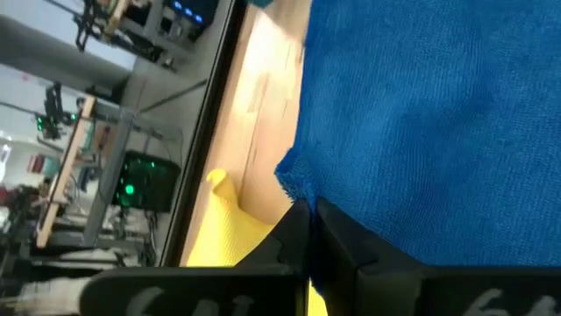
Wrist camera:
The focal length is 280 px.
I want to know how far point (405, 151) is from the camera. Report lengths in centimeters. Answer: Roughly 13 cm.
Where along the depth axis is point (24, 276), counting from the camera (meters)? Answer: Roughly 2.34 m.
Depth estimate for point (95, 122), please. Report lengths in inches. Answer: 104 in.
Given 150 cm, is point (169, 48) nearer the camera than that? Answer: No
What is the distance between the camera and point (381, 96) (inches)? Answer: Roughly 6 in from the viewpoint.
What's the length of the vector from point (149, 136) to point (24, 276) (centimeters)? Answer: Around 154 cm, point to point.
